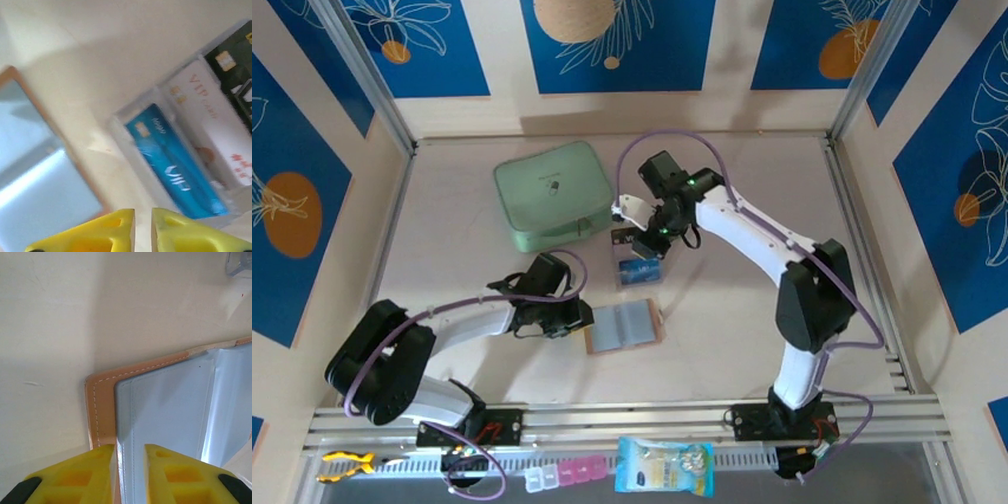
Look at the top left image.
* **range to the white card near (223,136) from gripper tips:** 10 centimetres
* **jaw tips to the blue credit card near (175,171) forward along the tool axis:** 9 centimetres
* **L/R of the blue credit card near (175,171) w.r.t. gripper:** Right
